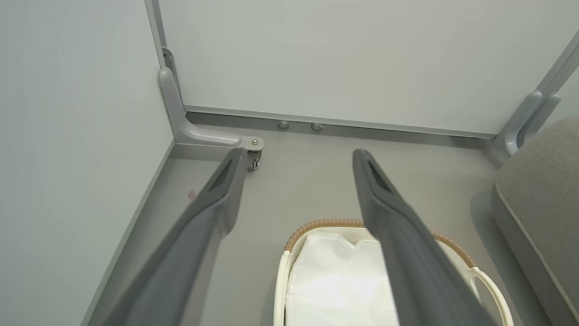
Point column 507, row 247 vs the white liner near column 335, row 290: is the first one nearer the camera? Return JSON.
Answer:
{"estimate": false}
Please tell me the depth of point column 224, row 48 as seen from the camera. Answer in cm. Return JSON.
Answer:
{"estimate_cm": 58.3}
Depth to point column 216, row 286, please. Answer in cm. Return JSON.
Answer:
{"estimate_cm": 48.4}
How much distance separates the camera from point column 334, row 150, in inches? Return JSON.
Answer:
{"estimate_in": 29.7}
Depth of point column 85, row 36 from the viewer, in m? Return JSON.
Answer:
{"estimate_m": 0.294}
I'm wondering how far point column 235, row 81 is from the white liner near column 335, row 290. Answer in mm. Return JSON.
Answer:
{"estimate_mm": 504}
